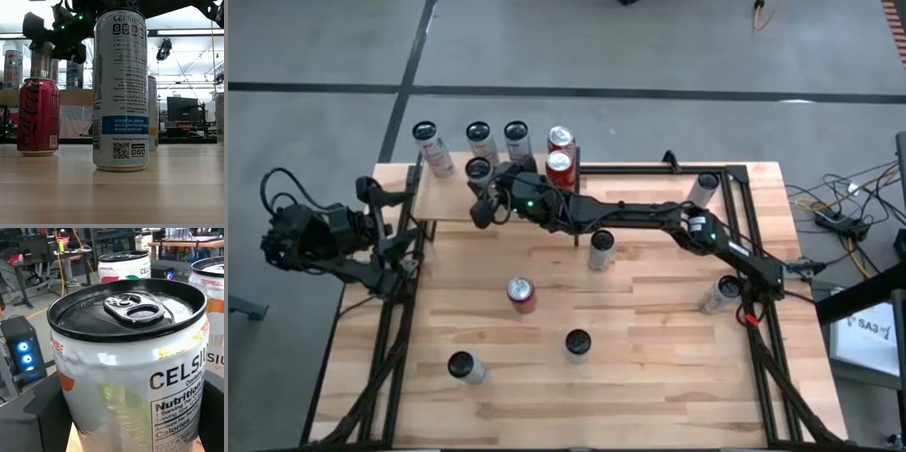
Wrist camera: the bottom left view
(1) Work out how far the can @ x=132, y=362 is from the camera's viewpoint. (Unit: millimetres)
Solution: 60 mm
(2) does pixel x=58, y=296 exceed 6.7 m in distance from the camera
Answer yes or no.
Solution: no
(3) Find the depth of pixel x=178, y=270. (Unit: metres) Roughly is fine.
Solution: 3.23 m
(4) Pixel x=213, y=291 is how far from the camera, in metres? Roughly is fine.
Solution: 0.12 m
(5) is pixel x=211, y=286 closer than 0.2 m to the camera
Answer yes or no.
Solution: yes
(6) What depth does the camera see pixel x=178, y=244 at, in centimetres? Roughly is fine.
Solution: 291 cm
